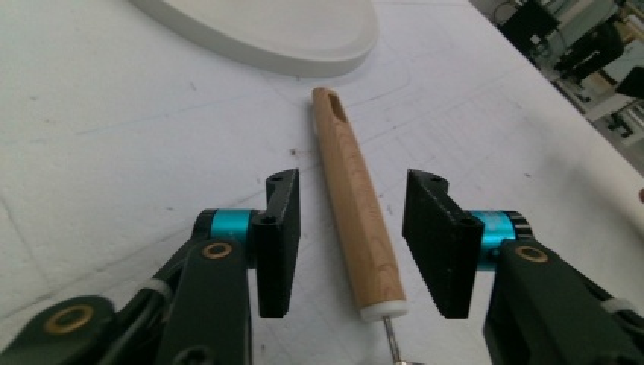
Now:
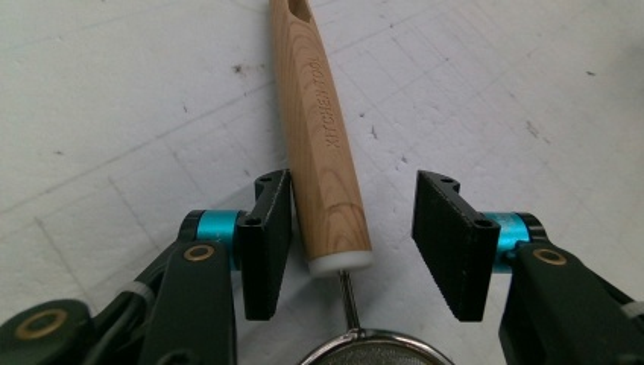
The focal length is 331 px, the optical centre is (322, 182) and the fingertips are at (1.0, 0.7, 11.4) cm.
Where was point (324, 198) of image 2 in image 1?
[375, 259]
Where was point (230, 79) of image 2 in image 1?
[288, 160]
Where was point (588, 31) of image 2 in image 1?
[522, 143]
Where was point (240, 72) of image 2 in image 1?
[295, 154]
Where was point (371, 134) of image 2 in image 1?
[388, 211]
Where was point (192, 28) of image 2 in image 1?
[259, 116]
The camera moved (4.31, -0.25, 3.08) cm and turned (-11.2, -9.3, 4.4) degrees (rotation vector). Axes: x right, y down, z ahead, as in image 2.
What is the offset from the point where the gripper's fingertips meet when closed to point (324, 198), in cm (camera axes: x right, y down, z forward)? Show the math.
In image 1: (375, 259)
Lens distortion: small
Without the rotation = (375, 259) rotated by (11.2, 9.3, -4.4) degrees = (434, 188)
Disparity in x = 434 - 324 = 110 px
Pixels from centre = 434 - 322 = 112 px
Depth = (focal length * move right - pixels from centre * move ahead) / disparity = (331 * 4.31 - 112 * 3.08) / 110 = (1426.61 - 344.96) / 110 = 1081.65 / 110 = 9.8 cm
Right of the camera = (x - centre x) * depth / focal length = (324 - 322) * 9.8 / 331 = 0.1 cm
Down from the camera = (y - centre y) * depth / focal length = (198 - 182) * 9.8 / 331 = 0.5 cm
Offset = (right, down, depth) - fingertips = (0.1, 0.5, 9.8) - (1.0, 0.7, 11.4) = (-0.9, -0.2, -1.6) cm
Is that point where the fingertips would close? yes
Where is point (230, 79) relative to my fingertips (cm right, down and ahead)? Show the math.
In image 1: (288, 160)
Lens distortion: small
Without the rotation = (288, 160) rotated by (11.2, 9.3, -4.4) degrees = (338, 94)
Disparity in x = 338 - 230 = 108 px
Pixels from centre = 338 - 322 = 16 px
Depth = (focal length * move right - pixels from centre * move ahead) / disparity = (331 * 4.31 - 16 * 3.08) / 108 = (1426.61 - 49.28) / 108 = 1377.33 / 108 = 12.8 cm
Right of the camera = (x - centre x) * depth / focal length = (230 - 322) * 12.8 / 331 = -3.6 cm
Down from the camera = (y - centre y) * depth / focal length = (79 - 182) * 12.8 / 331 = -4.0 cm
Offset = (right, down, depth) - fingertips = (-3.6, -4.0, 12.8) - (1.0, 0.7, 11.4) = (-4.6, -4.7, 1.4) cm
Is that point where the fingertips would close? no
